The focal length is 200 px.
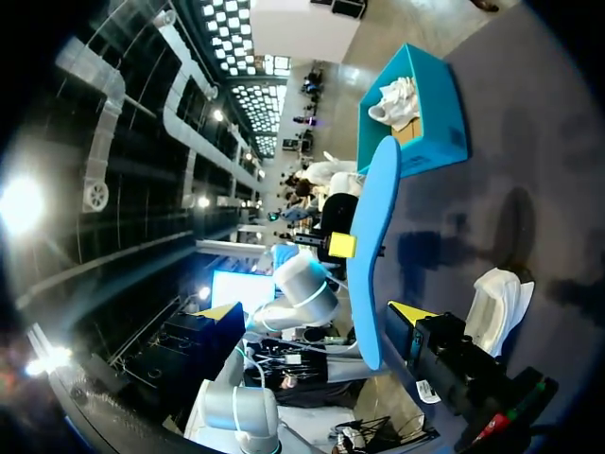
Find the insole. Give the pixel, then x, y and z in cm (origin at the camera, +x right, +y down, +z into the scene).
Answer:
[371,256], at (4.7, 2.0, 16.3)

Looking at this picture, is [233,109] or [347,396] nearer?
[347,396]

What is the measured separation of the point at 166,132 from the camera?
12.630 feet

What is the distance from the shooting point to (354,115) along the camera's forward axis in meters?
3.308

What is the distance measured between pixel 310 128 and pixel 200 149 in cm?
406.2

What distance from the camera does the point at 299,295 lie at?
440mm

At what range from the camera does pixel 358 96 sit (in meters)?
3.088

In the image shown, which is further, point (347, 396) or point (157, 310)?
point (157, 310)

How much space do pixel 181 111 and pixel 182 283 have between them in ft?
17.793

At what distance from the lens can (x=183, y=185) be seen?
17.126ft

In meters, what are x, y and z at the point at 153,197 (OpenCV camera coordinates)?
(-4.389, -0.958, 4.001)

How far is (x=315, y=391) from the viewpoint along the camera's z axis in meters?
2.165

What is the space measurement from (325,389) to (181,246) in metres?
5.758

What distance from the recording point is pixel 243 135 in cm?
710.0

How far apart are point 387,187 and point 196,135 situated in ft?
23.143

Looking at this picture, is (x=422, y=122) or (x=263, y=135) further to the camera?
(x=263, y=135)

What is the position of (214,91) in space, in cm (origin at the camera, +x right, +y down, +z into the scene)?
(-365.5, -507.6, 511.3)

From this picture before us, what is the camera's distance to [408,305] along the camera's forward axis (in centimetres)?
51.6
